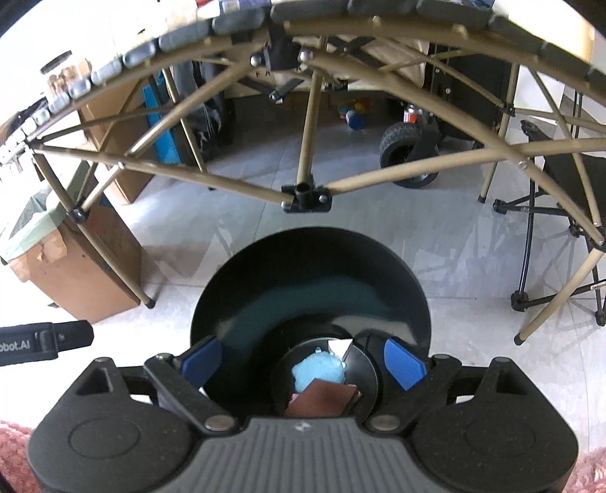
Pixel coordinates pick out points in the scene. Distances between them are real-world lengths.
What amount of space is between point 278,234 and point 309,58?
0.602ft

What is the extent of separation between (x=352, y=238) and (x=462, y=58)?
0.61 m

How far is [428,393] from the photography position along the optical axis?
68 millimetres

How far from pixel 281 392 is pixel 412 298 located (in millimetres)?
292

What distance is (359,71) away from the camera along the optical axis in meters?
0.15

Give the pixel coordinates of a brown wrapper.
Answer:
[322, 400]

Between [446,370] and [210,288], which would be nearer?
[446,370]

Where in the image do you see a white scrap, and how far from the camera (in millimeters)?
(339, 347), 476 millimeters

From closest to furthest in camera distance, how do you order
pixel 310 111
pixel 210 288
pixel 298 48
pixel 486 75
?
pixel 298 48
pixel 210 288
pixel 310 111
pixel 486 75

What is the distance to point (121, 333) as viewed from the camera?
56.7cm

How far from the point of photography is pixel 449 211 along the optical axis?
0.66 m

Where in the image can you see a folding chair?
[561,212]

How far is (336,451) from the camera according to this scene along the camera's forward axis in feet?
0.15

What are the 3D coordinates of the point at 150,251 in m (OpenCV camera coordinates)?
(-0.437, -0.062, 0.710)

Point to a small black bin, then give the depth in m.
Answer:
(311, 288), 0.366 m

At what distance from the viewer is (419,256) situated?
1.946 feet

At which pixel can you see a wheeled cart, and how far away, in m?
(409, 152), 0.648 m

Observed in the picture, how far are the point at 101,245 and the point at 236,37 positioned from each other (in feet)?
1.48

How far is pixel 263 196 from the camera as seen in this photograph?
0.891 ft

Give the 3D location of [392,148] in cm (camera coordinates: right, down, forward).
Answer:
(22.4, -31.7, 64.2)

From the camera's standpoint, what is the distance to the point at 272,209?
735mm

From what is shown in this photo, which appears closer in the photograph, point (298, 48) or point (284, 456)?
point (284, 456)
